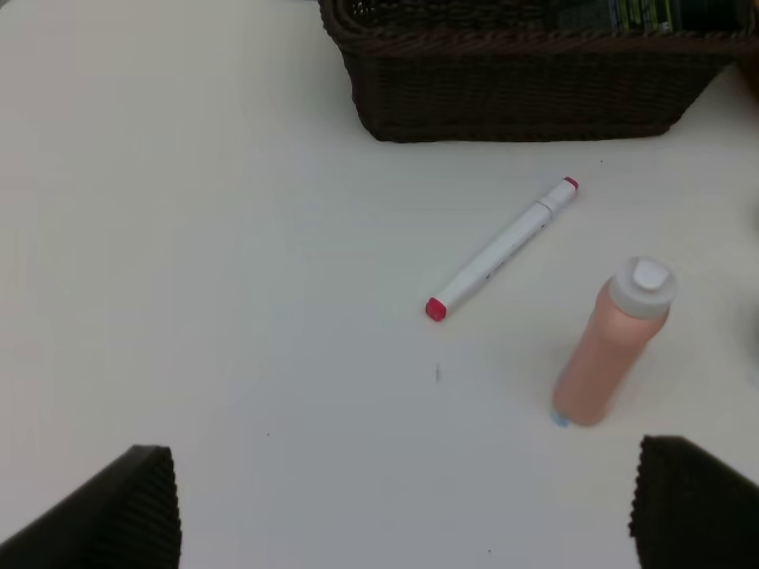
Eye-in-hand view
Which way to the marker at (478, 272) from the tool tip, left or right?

For the marker at (478, 272), it's right.

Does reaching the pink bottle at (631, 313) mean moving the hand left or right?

Right, as far as I can tell.

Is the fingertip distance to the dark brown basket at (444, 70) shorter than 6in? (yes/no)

no

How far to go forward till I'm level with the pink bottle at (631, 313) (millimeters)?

That'd be 195mm.

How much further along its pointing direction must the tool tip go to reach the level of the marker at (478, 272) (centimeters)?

31.5cm in the pointing direction.

